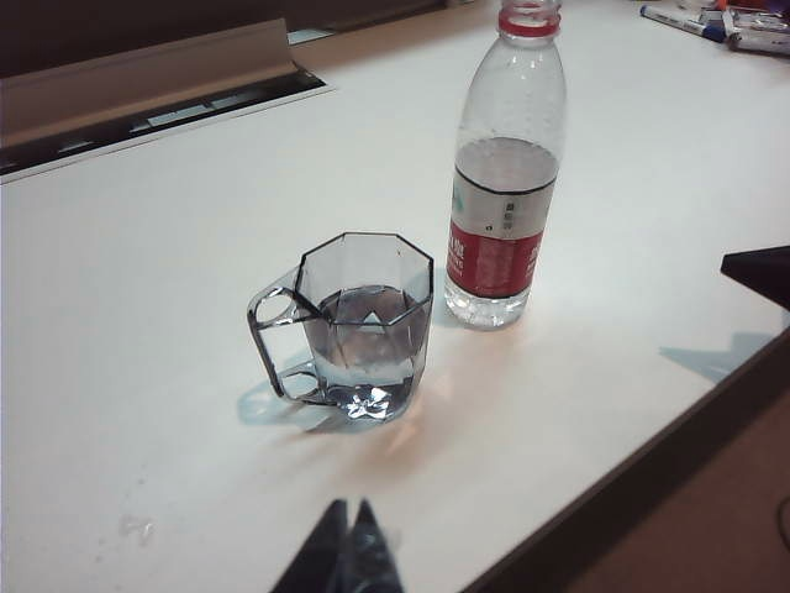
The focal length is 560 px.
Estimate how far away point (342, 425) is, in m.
0.36
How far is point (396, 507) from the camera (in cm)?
32.6
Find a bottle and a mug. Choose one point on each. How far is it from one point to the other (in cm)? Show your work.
Bottle: at (511, 132), depth ~ 32.2 cm
Mug: at (361, 290), depth ~ 35.5 cm
Gap in the image plane ~ 12.7 cm
Depth gap = 35.5 - 32.2 = 3.3 cm
Total distance = sqrt(gap in the image plane**2 + depth gap**2) = sqrt(12.7**2 + 3.3**2) = 13.1 cm
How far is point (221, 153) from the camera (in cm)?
60.2
